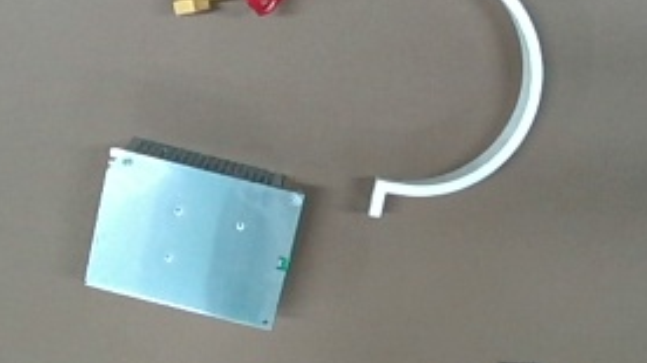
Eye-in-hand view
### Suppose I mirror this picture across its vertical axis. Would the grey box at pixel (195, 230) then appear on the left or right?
right

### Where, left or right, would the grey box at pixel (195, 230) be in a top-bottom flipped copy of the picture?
left

